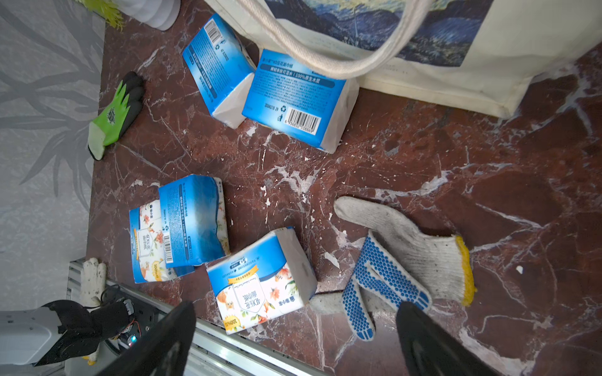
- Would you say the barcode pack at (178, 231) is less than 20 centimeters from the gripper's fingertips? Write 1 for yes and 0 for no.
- 0
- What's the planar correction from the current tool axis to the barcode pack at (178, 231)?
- left by 18.6 centimeters / down by 11.9 centimeters
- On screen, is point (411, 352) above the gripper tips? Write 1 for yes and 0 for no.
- 0
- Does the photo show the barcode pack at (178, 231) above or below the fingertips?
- above
